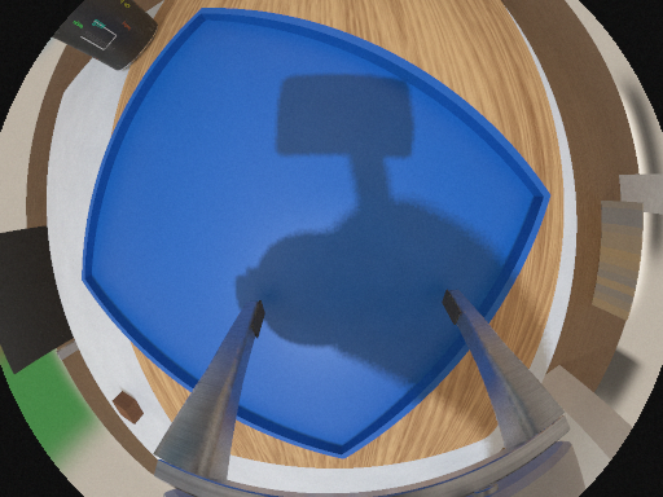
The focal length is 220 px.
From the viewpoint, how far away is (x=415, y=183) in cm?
8.7

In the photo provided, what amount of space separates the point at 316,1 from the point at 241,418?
0.880ft

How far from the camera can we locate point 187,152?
8.6 cm

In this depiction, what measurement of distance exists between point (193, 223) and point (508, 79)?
0.677ft

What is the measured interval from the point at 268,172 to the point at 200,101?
0.201 ft

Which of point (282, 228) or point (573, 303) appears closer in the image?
point (282, 228)

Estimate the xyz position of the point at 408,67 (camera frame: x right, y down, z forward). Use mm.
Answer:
(35, -82, 71)

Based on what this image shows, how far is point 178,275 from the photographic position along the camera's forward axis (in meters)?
0.096

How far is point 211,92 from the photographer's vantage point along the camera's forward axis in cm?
8.1

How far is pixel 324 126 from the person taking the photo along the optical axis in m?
0.084

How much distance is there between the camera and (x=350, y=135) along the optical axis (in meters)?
0.085

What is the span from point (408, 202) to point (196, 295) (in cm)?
11.3

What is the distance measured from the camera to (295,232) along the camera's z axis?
0.091 metres

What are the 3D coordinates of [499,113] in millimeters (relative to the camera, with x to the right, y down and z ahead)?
(96, -78, 82)

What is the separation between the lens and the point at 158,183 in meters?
0.088

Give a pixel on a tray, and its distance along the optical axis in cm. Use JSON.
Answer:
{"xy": [304, 221], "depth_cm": 9.1}

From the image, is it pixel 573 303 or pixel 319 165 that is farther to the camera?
pixel 573 303

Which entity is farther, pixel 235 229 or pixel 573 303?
pixel 573 303
